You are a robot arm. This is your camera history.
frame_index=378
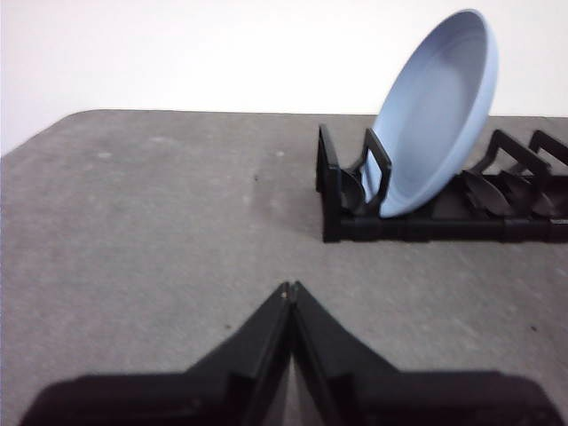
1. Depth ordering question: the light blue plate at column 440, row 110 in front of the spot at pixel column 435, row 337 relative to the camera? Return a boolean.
False
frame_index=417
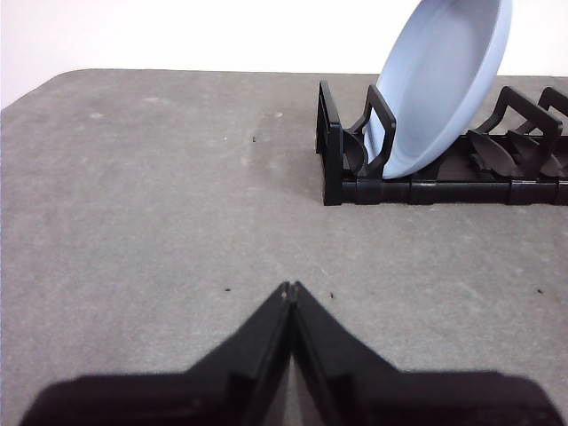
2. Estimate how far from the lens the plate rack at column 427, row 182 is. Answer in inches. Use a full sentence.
Measured from the camera, the plate rack at column 427, row 182 is 14.4 inches away.
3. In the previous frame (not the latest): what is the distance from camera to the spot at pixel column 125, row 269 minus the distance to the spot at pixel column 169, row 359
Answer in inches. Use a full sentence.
Compared with the spot at pixel column 169, row 359, the spot at pixel column 125, row 269 is farther from the lens by 3.1 inches.
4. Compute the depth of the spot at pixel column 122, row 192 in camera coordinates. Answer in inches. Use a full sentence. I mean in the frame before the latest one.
The photo places the spot at pixel column 122, row 192 at a depth of 18.1 inches.
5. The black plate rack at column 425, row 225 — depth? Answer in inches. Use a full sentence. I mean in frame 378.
The distance between the lens and the black plate rack at column 425, row 225 is 14.9 inches.
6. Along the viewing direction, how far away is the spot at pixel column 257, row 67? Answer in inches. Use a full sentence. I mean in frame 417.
Seen from the camera, the spot at pixel column 257, row 67 lies at a depth of 27.5 inches.
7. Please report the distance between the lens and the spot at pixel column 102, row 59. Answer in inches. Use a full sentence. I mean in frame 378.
In camera coordinates, the spot at pixel column 102, row 59 has a depth of 27.0 inches.
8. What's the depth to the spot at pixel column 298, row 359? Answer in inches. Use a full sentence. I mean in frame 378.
In camera coordinates, the spot at pixel column 298, row 359 has a depth of 4.3 inches.
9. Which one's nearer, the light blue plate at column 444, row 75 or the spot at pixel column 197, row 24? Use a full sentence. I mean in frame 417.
Measured from the camera, the closer of the light blue plate at column 444, row 75 and the spot at pixel column 197, row 24 is the light blue plate at column 444, row 75.
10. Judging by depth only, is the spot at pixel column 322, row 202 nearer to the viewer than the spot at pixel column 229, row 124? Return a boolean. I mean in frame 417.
True
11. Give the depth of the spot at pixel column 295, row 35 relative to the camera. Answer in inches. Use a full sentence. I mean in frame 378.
The camera sees the spot at pixel column 295, row 35 at a depth of 26.4 inches.
